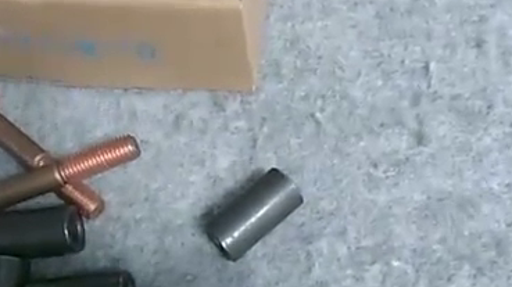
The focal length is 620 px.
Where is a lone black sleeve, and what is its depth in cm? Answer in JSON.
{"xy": [254, 212], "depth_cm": 21.9}
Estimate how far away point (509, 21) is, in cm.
26.2
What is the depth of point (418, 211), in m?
0.233
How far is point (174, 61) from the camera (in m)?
0.233
